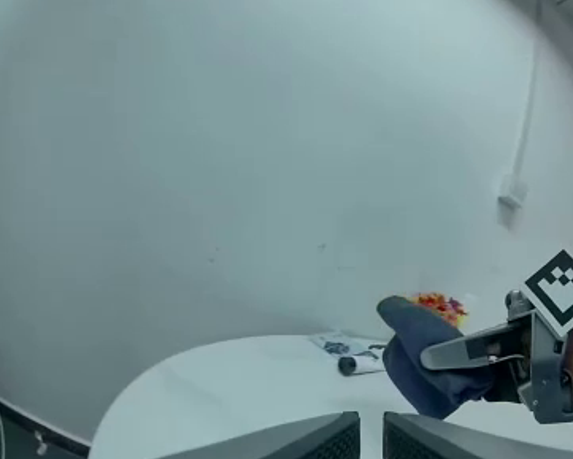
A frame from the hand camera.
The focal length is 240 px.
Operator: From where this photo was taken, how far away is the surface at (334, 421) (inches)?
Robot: Its depth is about 3.1 in.
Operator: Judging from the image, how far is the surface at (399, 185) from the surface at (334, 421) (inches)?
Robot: Around 24.1 in, point to point.
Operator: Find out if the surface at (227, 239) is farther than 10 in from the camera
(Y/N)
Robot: Y.
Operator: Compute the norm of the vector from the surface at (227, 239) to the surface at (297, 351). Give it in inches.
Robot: About 12.2 in apart.
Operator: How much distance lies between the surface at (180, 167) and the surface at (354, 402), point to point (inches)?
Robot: Roughly 24.8 in.
